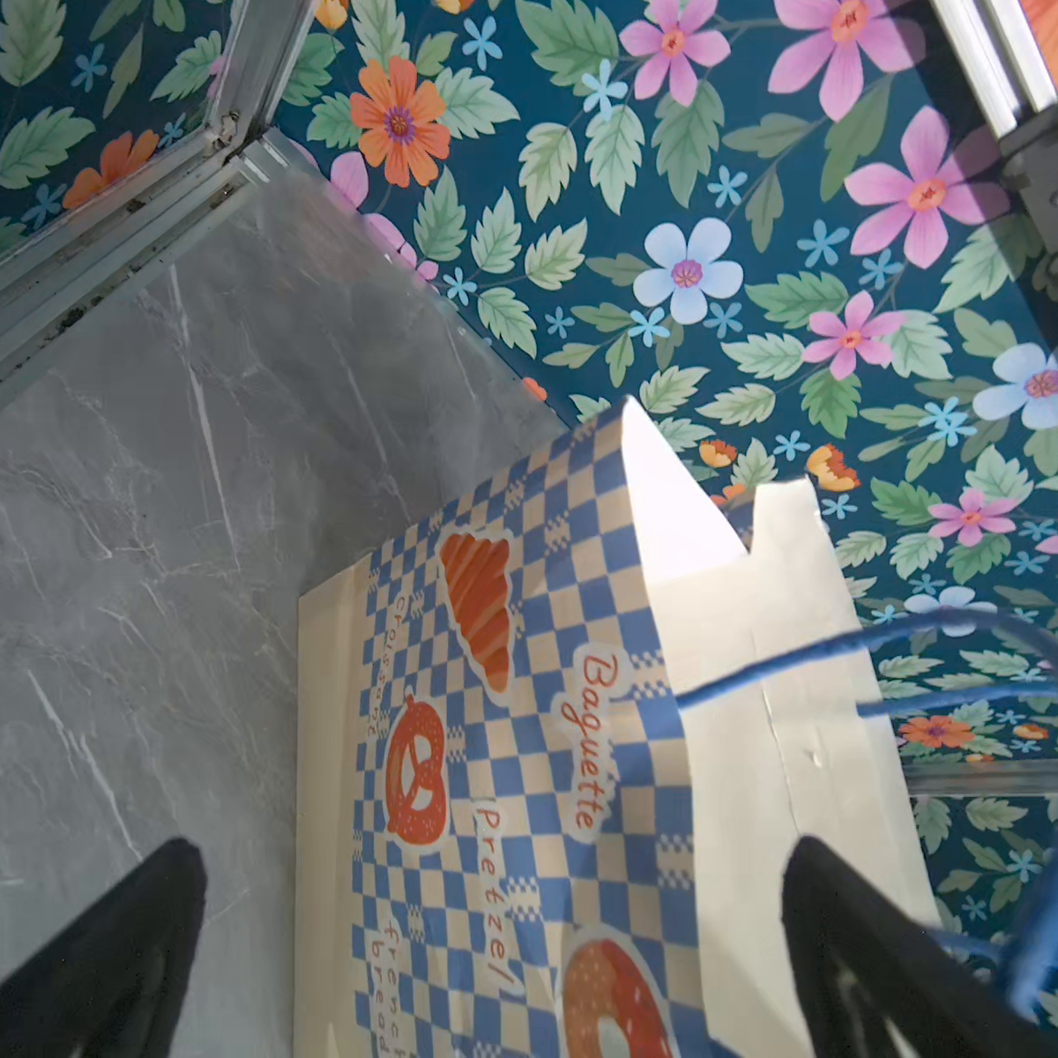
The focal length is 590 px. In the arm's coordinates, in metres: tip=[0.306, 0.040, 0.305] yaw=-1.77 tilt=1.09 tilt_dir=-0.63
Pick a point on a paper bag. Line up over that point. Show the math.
Paper bag: pixel (511, 733)
Where the gripper would land: (135, 866)
Offset right in the picture: about 0.069 m
Offset up in the picture: about 0.037 m
Picture right, in the arm's axes = (cos(yaw), sin(yaw)) = (cos(-1.77), sin(-1.77)) = (-0.198, -0.980)
Picture up, in the arm's axes = (-sin(yaw), cos(yaw)) = (0.980, -0.198)
Move = offset right * picture right + offset up * picture up = 0.069 * (-0.198, -0.980) + 0.037 * (0.980, -0.198) = (0.023, -0.075) m
Goal = tip + move = (0.306, 0.040) + (0.023, -0.075) = (0.329, -0.035) m
Distance to move = sqrt(0.023^2 + (-0.075)^2) = 0.078 m
Lined up before the move (within 0.02 m)? 0.078 >= 0.02, so no
